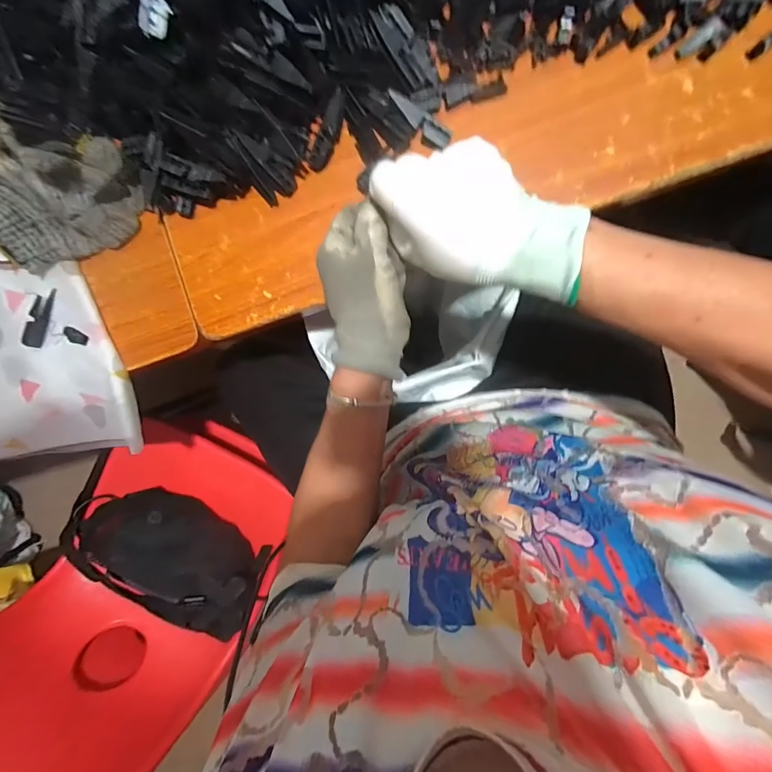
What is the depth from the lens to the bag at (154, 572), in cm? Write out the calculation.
Opposite edges: (74, 510), (254, 600)
Real size across the line of sight ≈ 30.2 cm
Size in pixels = sqrt((254 - 74)^2 + (600 - 510)^2) = 201 px
Focal length ≈ 390 px
Distance = focal length * real size / size in pixels = 390 * 30.2 / 201 = 58.6 cm
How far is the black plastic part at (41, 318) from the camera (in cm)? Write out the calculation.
Opposite edges: (52, 289), (34, 348)
Real size across the line of sight ≈ 6.6 cm
Size in pixels = sqrt((52 - 34)^2 + (348 - 289)^2) = 62 px
Distance = focal length * real size / size in pixels = 390 * 6.6 / 62 = 41.5 cm
